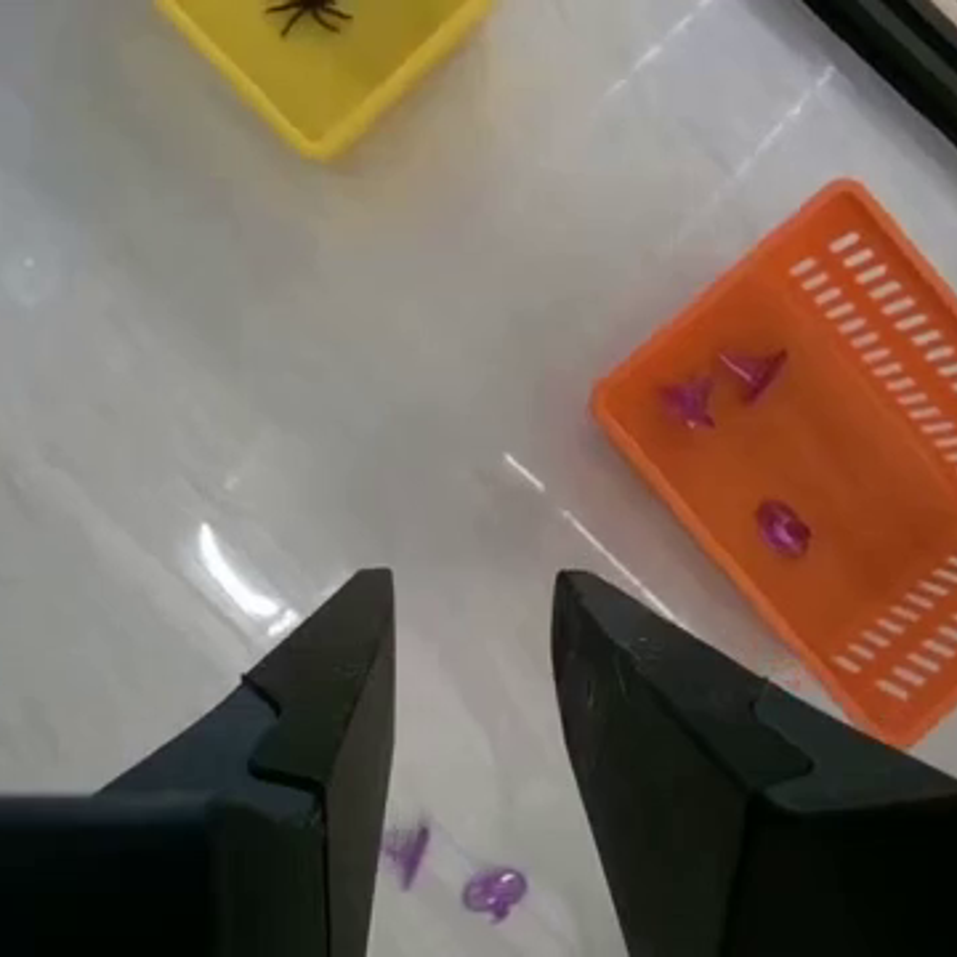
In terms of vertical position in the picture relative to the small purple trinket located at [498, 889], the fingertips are further up.
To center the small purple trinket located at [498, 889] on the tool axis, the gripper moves 0.9 inches right and 8.1 inches down.
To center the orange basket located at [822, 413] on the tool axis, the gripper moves 5.7 inches right and 1.4 inches down.
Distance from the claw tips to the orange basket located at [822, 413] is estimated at 10.5 inches.
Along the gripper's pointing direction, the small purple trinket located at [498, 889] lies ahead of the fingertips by 6.1 inches.
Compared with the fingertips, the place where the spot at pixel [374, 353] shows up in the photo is higher.
